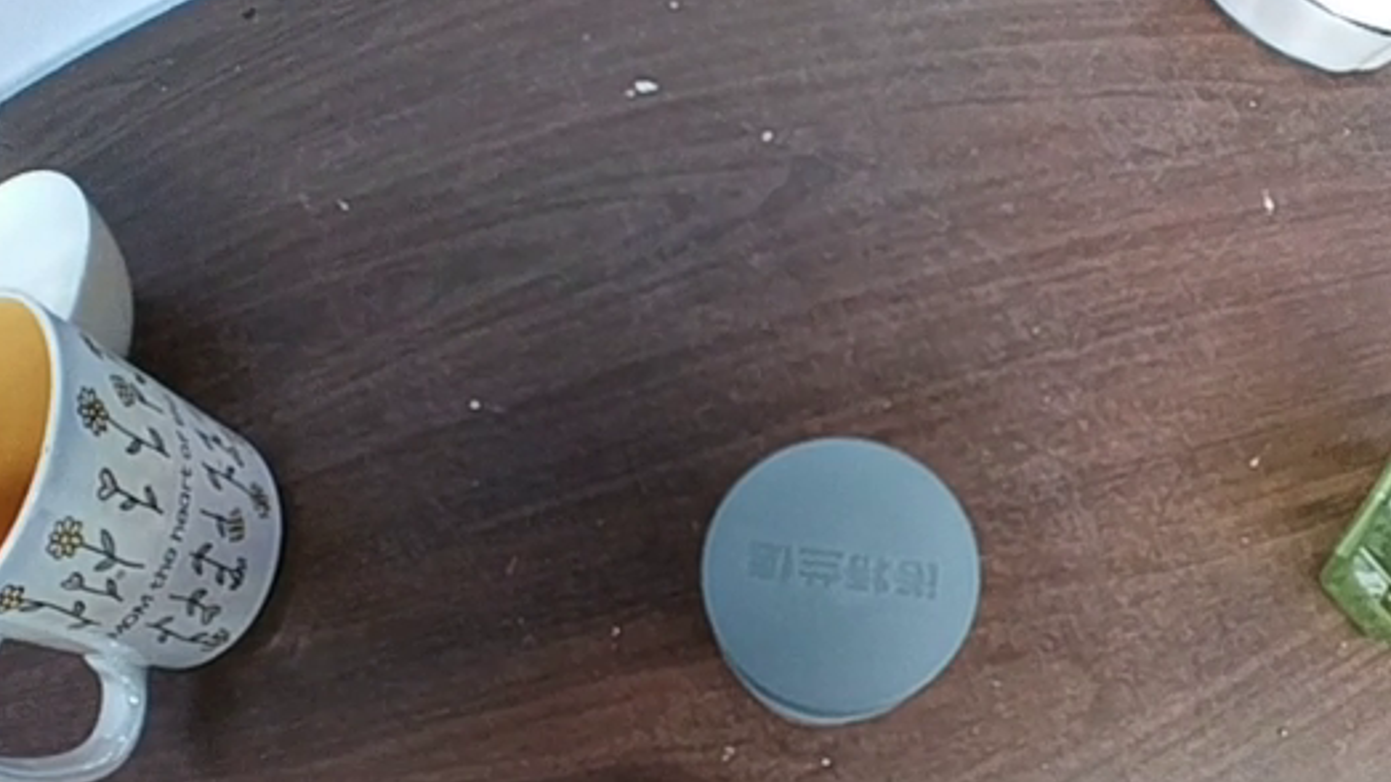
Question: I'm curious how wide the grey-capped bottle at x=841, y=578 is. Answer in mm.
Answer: 53 mm

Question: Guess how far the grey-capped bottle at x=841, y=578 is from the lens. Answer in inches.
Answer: 6.4 in

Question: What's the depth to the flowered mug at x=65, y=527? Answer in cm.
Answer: 16.6 cm

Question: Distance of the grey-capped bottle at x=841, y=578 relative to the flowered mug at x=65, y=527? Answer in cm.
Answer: 18.3 cm

